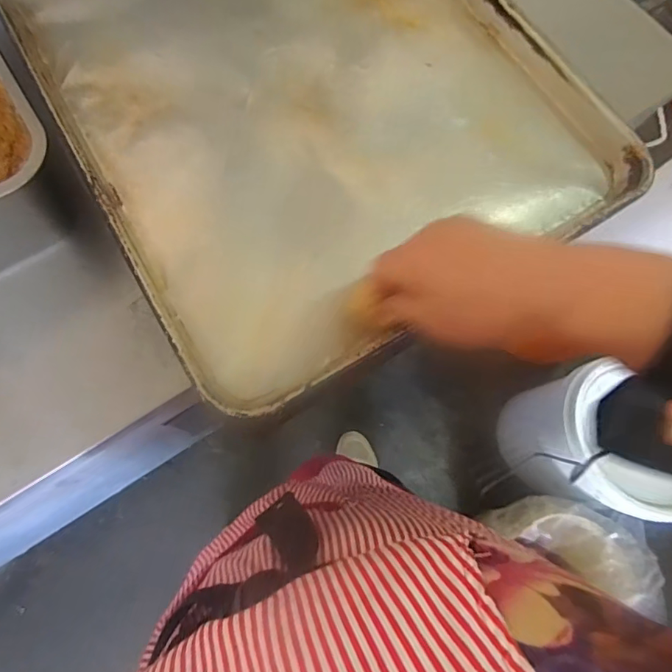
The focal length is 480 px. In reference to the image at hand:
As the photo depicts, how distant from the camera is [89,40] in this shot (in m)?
0.372

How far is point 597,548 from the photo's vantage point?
1.083 metres

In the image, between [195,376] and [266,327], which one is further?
[266,327]

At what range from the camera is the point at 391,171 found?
394 mm

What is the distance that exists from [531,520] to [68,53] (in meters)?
1.118

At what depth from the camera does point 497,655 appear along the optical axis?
0.191m

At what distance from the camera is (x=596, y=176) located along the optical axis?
43.0 cm

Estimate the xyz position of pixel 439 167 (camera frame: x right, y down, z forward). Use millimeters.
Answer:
(83, -143, 399)

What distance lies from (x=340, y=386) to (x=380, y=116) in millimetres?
949

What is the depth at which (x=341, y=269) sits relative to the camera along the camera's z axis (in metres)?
0.373

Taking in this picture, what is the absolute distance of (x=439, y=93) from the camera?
16.26 inches

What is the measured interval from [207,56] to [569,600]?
444 millimetres

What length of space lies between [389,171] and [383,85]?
0.083 m

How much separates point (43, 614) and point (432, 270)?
129.8cm

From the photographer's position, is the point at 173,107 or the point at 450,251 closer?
the point at 450,251

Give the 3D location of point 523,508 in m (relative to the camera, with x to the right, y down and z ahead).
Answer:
(0.382, 0.347, 1.123)

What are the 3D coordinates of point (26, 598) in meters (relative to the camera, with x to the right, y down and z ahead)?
(-0.715, 0.591, 1.103)

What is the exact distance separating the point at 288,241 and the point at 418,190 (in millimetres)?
116

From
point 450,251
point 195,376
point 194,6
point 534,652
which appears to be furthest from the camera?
point 194,6

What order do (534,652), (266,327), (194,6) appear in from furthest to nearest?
(194,6) > (266,327) > (534,652)

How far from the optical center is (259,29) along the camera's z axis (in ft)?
1.332

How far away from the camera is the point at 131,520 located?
47.13 inches

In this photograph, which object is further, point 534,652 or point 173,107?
point 173,107
